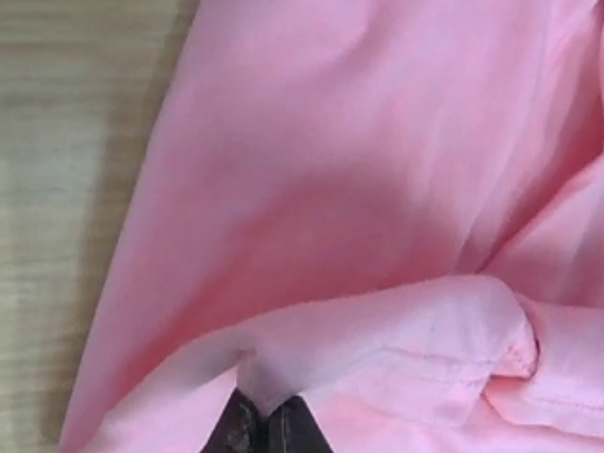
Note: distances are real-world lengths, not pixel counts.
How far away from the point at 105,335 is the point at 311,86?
8.8cm

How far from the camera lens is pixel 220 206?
0.657 ft

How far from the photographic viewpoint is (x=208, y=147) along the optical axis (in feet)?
0.631

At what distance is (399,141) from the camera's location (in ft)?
0.674

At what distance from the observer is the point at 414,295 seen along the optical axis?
190 mm

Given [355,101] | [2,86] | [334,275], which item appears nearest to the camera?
[2,86]

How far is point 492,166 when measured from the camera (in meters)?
0.217

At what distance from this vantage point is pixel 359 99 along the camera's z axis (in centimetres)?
19.7

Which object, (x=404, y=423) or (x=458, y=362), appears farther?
(x=404, y=423)

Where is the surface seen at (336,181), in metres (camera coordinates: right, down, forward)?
(0.009, -0.012, 0.205)

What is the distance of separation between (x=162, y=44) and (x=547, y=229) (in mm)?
128

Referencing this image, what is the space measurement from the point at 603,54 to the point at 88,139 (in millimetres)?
140

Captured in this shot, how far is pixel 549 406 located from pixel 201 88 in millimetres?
146

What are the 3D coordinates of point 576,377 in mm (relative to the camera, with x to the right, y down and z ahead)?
(83, 46, 224)

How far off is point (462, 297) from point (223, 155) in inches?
2.82

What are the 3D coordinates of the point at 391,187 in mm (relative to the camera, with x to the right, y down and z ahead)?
(25, -10, 211)

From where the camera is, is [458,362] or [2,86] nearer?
[2,86]

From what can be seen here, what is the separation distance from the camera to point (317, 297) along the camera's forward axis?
21.9cm

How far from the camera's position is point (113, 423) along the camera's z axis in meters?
0.189

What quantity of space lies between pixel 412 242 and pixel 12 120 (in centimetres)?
11.3

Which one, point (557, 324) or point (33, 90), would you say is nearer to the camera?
point (33, 90)

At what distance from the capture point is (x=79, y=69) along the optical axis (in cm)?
17.8

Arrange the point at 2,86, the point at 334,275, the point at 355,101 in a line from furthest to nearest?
the point at 334,275 → the point at 355,101 → the point at 2,86
